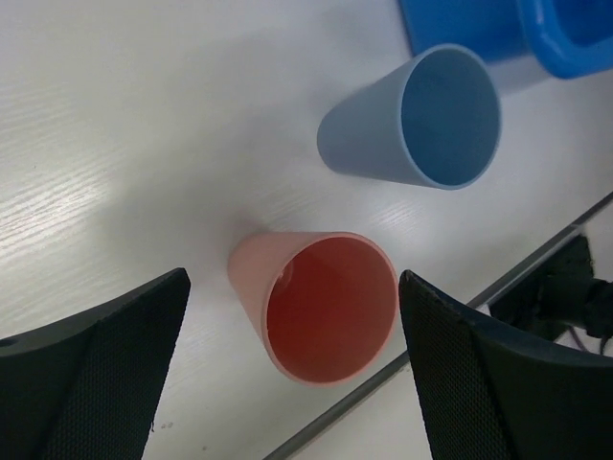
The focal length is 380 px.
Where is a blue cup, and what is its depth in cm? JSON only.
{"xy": [422, 126], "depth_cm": 30.0}
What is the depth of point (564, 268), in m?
0.489
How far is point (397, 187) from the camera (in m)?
0.373
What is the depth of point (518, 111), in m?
0.436
